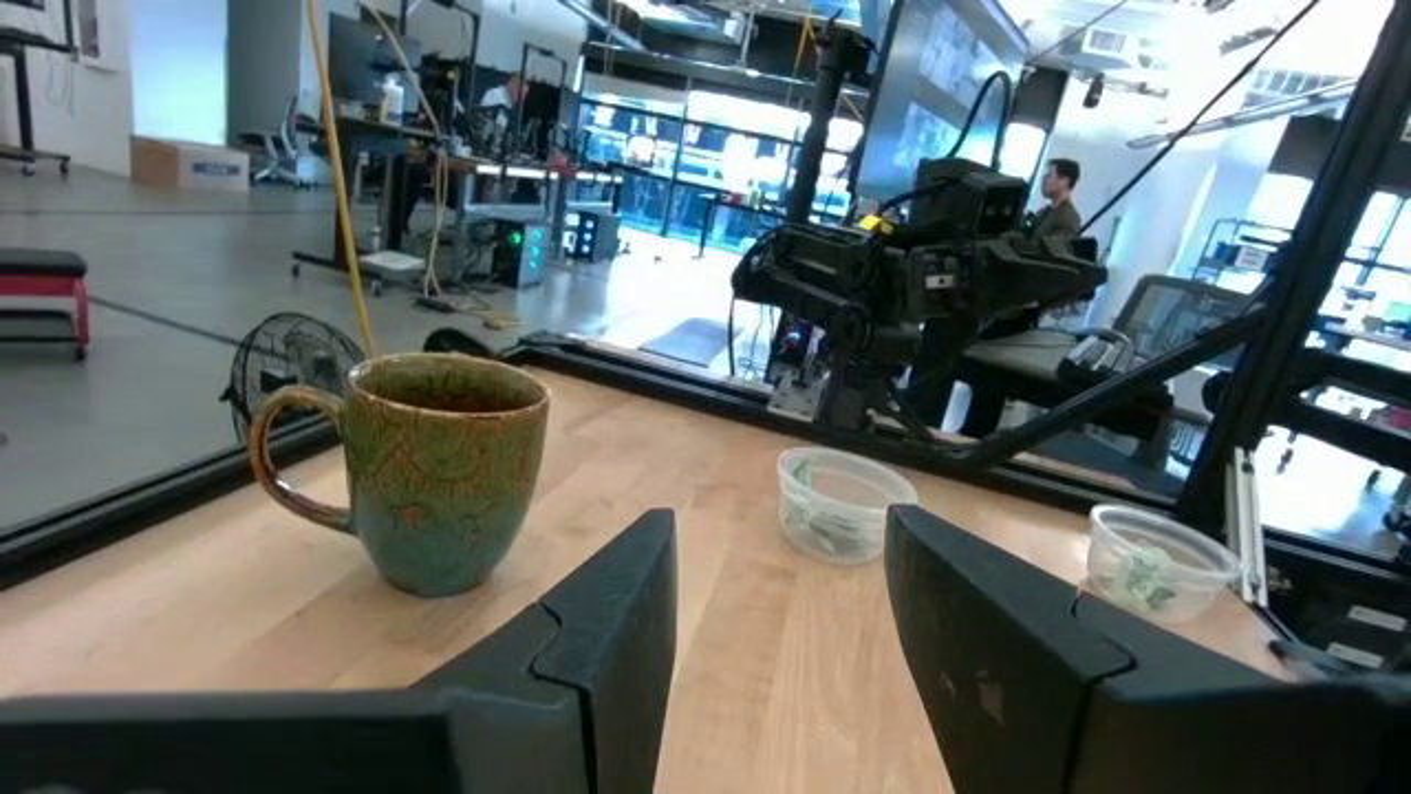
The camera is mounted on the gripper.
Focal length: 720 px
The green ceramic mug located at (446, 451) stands 5 inches high.
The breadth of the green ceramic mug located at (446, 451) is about 5 inches.
